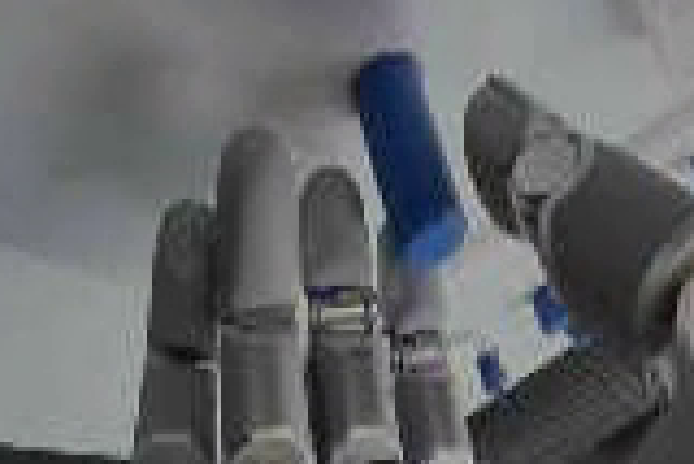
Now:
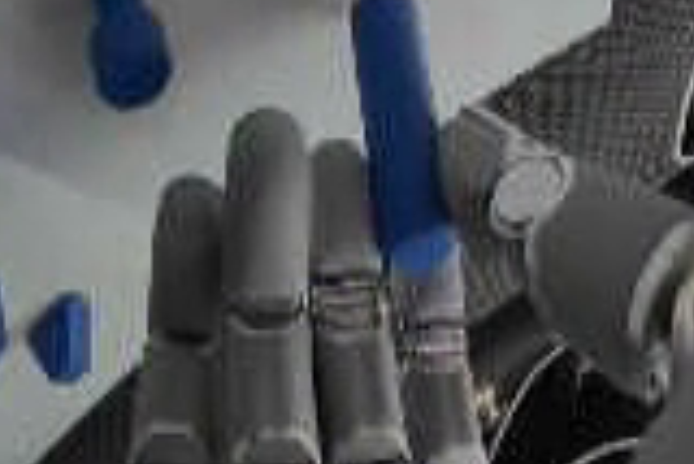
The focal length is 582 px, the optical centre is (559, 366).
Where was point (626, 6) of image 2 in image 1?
out of view
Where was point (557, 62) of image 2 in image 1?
out of view
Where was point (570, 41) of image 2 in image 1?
out of view
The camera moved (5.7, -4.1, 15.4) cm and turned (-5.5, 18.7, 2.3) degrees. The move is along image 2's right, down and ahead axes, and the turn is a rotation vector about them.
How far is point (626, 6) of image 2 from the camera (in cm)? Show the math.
Match in image 1: out of view, so can't triangulate
Depth by eye ≈ 22.5 cm
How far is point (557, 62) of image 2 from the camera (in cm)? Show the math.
Match in image 1: out of view, so can't triangulate
Depth by eye ≈ 23.5 cm
